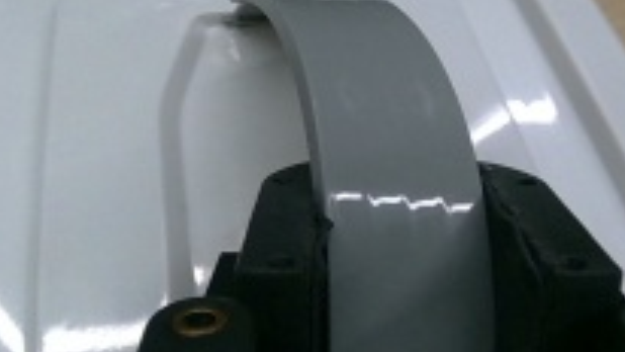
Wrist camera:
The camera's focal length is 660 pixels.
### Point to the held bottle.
Not visible.

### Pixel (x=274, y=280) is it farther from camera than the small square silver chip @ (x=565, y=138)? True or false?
Small square silver chip not visible.

### Give the pixel coordinates of a grey handle.
(x=383, y=144)

